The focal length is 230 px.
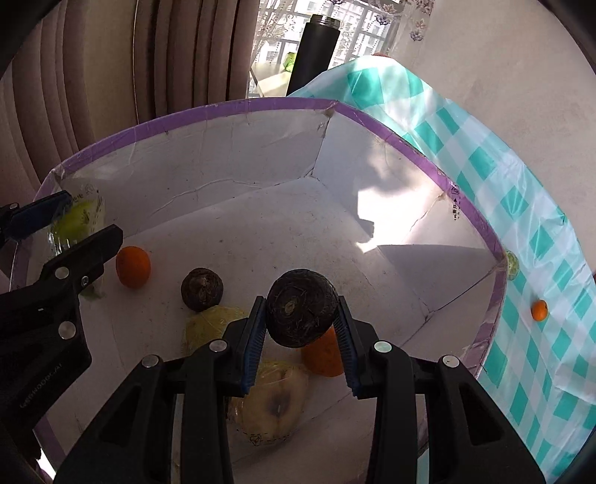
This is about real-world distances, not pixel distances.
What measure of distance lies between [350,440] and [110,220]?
0.299 meters

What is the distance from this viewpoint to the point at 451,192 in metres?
0.173

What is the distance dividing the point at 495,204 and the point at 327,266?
0.407m

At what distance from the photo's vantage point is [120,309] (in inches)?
6.24

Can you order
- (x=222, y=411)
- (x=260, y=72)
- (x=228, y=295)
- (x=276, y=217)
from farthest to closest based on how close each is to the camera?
1. (x=260, y=72)
2. (x=276, y=217)
3. (x=228, y=295)
4. (x=222, y=411)

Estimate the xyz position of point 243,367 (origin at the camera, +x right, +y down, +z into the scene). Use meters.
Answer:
(-0.020, 0.043, 0.072)

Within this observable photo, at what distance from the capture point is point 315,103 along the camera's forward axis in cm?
21.3

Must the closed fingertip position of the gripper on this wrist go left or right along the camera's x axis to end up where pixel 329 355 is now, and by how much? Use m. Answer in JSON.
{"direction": "right", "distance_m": 0.021}

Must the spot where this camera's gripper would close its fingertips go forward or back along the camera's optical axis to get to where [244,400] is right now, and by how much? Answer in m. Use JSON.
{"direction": "back", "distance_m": 0.021}

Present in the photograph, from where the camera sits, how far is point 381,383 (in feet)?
0.211

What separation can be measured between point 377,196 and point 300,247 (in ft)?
0.339

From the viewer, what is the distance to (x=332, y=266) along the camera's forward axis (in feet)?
0.765

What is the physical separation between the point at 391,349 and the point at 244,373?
0.179 ft

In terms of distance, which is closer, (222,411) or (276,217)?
(222,411)

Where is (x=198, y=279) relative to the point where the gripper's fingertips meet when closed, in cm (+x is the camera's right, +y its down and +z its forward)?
(-8.4, -1.0, 4.4)

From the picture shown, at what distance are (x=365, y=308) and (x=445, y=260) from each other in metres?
0.093

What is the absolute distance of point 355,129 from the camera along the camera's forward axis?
0.741 ft

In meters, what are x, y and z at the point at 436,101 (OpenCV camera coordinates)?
(0.270, -0.287, 0.327)

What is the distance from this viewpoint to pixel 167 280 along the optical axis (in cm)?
18.8

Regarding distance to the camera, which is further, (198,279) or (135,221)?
(135,221)

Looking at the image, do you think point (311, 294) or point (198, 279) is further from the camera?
point (198, 279)

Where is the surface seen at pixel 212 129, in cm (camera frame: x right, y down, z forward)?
(-8.2, -11.0, 18.3)

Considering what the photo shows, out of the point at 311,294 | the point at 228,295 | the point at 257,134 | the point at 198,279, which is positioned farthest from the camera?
the point at 257,134

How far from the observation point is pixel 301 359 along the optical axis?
0.174 meters

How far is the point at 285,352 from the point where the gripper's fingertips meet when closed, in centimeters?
7.0

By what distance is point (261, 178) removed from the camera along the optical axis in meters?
0.267

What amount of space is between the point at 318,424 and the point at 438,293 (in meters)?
0.172
